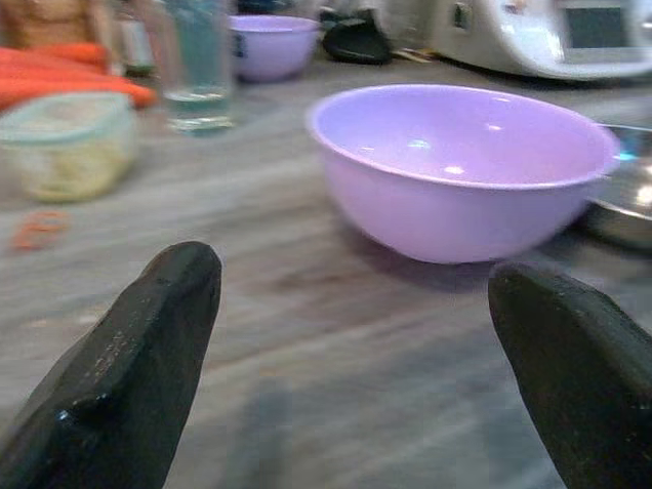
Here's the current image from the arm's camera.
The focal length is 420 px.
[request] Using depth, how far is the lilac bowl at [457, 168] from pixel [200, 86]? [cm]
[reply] Approximately 22.4 cm.
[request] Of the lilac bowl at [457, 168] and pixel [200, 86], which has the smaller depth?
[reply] I'd say the lilac bowl at [457, 168].
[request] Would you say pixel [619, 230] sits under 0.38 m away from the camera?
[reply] yes
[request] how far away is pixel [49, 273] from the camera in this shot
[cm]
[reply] Roughly 20.2 cm from the viewpoint.
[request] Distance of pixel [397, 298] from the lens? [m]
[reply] Somewhere near 0.190 m.
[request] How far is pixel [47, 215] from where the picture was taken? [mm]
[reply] Around 247 mm.
